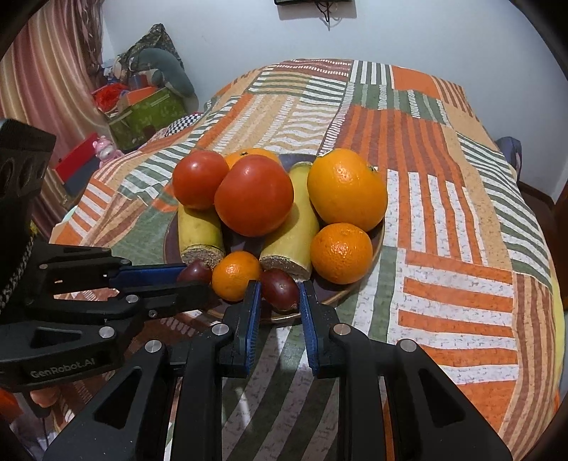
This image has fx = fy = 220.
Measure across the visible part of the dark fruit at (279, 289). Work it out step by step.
Actual size ~ 2.6 cm
Endpoints: (278, 269), (282, 313)
Size in pixels = sqrt((282 - 278)**2 + (313 - 269)**2) = 44 px
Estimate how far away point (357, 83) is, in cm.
36.8
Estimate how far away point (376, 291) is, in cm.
13.1
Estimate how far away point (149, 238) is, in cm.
21.5
